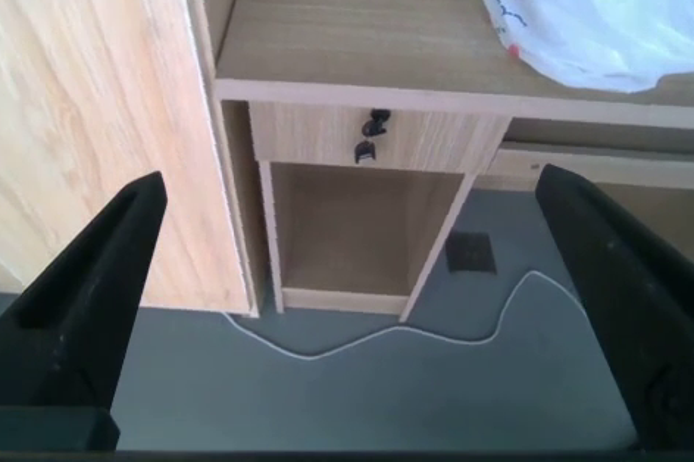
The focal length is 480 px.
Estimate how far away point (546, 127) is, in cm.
56.0
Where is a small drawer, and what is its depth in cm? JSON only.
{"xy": [443, 143], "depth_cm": 56.4}
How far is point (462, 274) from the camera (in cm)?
113.6
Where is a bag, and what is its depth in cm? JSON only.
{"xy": [596, 5], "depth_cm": 43.3}
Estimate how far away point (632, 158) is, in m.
0.568
